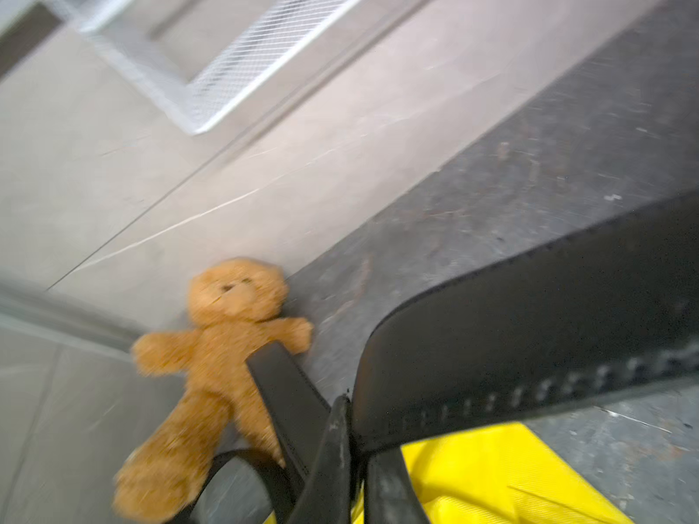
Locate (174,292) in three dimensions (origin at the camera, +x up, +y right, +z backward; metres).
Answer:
(-0.046, -0.287, -0.496)

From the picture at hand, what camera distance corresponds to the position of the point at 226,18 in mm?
300

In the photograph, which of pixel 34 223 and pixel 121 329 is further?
pixel 121 329

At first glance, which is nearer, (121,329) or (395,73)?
(395,73)

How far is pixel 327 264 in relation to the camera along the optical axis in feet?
1.670

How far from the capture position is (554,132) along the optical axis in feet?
1.360

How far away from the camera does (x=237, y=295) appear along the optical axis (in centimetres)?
42.9

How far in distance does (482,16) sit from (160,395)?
2.425ft

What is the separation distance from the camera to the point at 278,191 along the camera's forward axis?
0.444 meters

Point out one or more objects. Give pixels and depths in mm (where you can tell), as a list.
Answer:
- bear (222, 354): 396 mm
- belt (577, 318)

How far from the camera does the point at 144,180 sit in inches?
14.79

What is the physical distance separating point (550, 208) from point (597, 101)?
7.48 inches

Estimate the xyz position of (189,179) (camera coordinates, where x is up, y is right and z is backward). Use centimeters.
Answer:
(10.3, -21.1, -39.2)

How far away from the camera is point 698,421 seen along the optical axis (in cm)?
23.1

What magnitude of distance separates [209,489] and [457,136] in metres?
0.619

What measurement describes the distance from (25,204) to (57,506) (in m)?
0.320

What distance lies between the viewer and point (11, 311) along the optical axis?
39.3cm

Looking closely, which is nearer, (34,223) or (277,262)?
(34,223)
